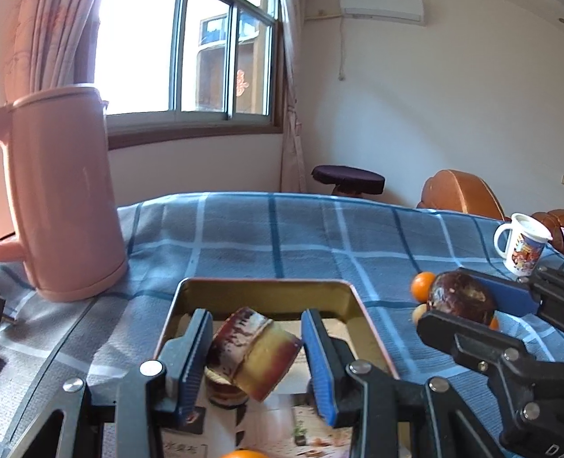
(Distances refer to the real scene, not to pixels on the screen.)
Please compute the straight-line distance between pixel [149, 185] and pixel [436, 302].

They're about 127.4 centimetres apart.

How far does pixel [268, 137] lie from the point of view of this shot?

Looks like 212.9 centimetres.

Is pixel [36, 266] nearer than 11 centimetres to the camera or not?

nope

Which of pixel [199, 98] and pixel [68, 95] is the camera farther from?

Pixel [199, 98] is the farther one.

